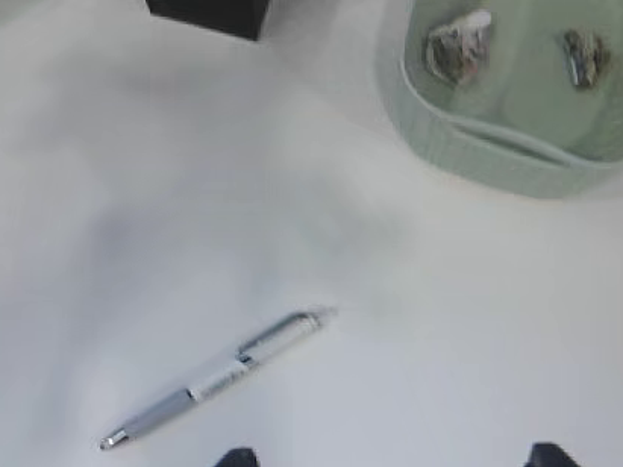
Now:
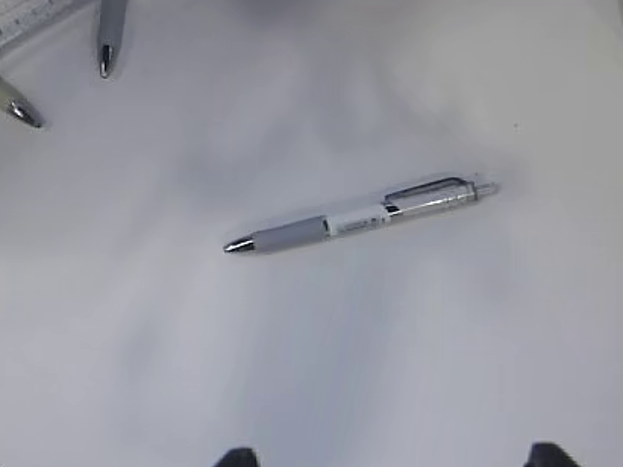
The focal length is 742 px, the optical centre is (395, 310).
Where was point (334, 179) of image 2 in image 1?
[185, 350]
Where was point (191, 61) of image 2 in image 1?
[22, 285]
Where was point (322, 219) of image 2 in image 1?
[184, 390]
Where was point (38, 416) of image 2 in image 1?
out of view
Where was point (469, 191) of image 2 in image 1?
[311, 321]
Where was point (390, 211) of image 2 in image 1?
[245, 362]
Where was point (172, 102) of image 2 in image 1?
[13, 328]
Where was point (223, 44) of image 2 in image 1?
[48, 261]
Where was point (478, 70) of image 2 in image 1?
[287, 214]
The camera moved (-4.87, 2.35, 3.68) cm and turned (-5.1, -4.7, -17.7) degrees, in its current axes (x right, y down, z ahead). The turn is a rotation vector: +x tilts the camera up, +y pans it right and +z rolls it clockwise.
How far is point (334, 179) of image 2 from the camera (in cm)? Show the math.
In image 1: (185, 350)
Lens distortion: small
Corrected for the turn = (185, 350) rotated by (5.1, 4.7, 17.7) degrees = (256, 229)
Shift in x = 256 - 334 = -78 px
Pixels from centre = 256 - 395 = -139 px
Depth = (focal length * move right - pixels from centre * move ahead) / shift = (742 * (-4.87) - (-139) * 3.68) / (-78) = (-3613.54 - (-511.52)) / (-78) = -3102.02 / (-78) = 39.8 cm
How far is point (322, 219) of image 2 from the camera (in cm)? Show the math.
In image 1: (184, 390)
Lens distortion: small
Corrected for the turn = (184, 390) rotated by (5.1, 4.7, 17.7) degrees = (244, 267)
Shift in x = 244 - 322 = -78 px
Pixels from centre = 244 - 395 = -151 px
Depth = (focal length * move right - pixels from centre * move ahead) / shift = (742 * (-4.87) - (-151) * 3.68) / (-78) = (-3613.54 - (-555.68)) / (-78) = -3057.86 / (-78) = 39.2 cm
